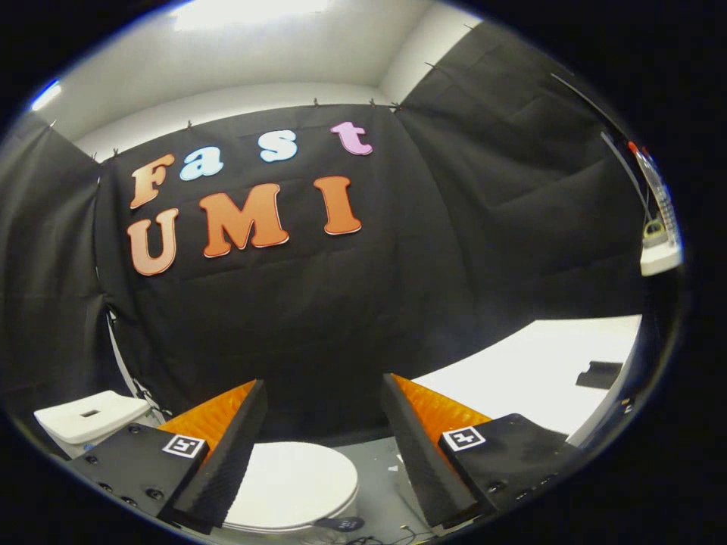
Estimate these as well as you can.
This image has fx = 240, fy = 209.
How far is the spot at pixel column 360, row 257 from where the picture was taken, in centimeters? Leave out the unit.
106.2
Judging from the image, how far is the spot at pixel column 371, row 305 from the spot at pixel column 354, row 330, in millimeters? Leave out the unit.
144
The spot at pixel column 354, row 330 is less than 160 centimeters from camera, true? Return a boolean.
True
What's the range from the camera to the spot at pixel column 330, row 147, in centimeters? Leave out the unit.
108.5
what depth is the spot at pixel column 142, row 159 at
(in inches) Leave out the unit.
31.9
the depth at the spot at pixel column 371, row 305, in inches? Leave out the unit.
41.7
